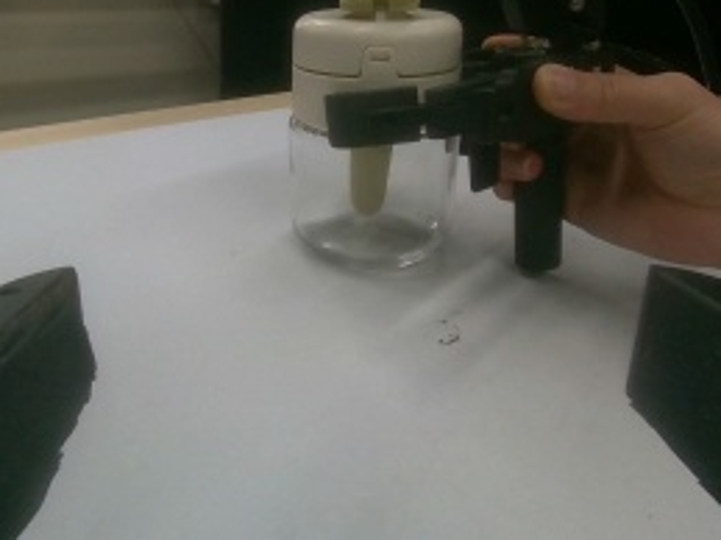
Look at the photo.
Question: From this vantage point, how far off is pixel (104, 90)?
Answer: 1.562 m

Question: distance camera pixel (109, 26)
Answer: 1.497 m

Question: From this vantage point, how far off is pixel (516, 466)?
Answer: 0.214 m

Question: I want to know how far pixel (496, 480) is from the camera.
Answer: 0.206 m

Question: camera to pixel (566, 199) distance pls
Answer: 0.317 m

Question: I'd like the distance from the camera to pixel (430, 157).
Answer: 0.277 m

